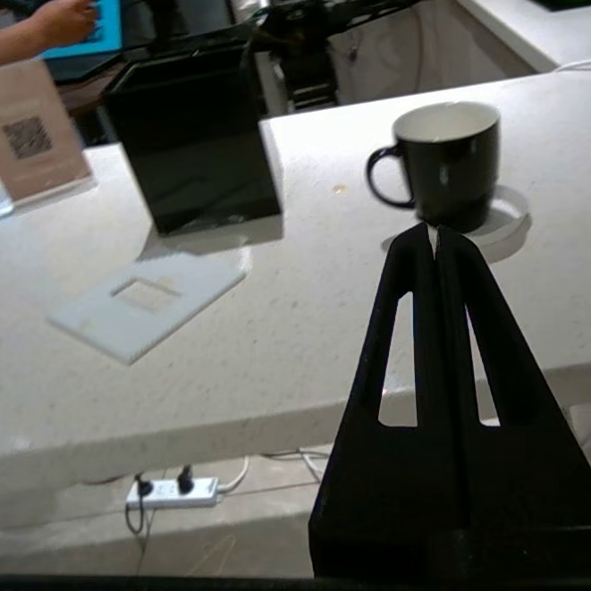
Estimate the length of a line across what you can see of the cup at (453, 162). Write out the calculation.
Actual size: about 10.0 cm
Opposite edges: (385, 147), (497, 173)
Size in pixels = sqrt((497 - 385)^2 + (173 - 147)^2) = 115 px
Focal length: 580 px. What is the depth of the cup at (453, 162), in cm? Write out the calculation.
Distance from the camera = focal length * actual size / size in pixels = 580 * 10.0 / 115 = 50.4 cm
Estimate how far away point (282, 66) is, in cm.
165.4
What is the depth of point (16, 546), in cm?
133.1
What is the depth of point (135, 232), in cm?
62.7
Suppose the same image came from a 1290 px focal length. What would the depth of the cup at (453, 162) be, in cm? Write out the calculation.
Distance from the camera = focal length * actual size / size in pixels = 1290 * 10.0 / 115 = 112.2 cm
